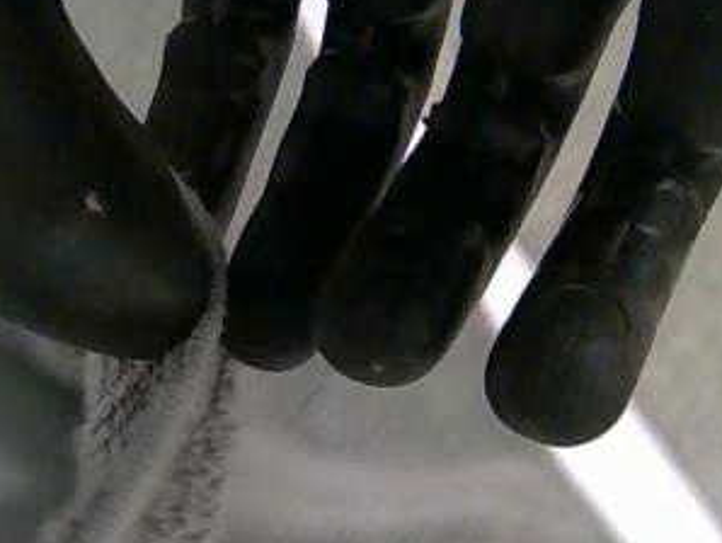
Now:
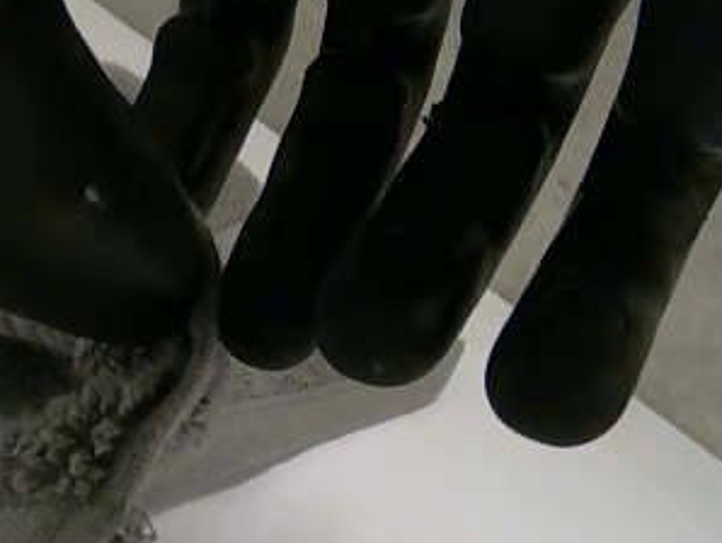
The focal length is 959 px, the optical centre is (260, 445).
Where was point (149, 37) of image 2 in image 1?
hidden
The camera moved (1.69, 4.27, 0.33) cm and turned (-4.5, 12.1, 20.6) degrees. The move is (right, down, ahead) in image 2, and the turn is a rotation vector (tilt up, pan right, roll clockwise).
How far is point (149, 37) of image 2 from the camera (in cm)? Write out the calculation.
Match in image 1: hidden, so can't triangulate
Estimated depth ≈ 70.6 cm
